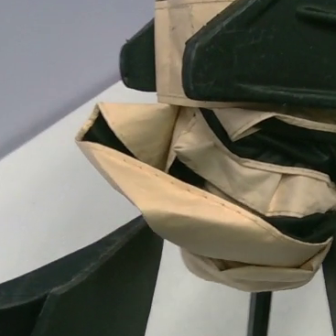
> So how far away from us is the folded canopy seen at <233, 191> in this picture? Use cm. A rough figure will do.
Approx. 11 centimeters
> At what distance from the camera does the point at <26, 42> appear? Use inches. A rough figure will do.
Approx. 23 inches
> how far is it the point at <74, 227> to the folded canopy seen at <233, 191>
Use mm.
Approx. 485 millimeters
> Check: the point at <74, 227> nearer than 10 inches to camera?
No
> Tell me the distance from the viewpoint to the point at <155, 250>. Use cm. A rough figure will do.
Approx. 14 centimeters
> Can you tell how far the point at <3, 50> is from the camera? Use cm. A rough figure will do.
Approx. 56 centimeters
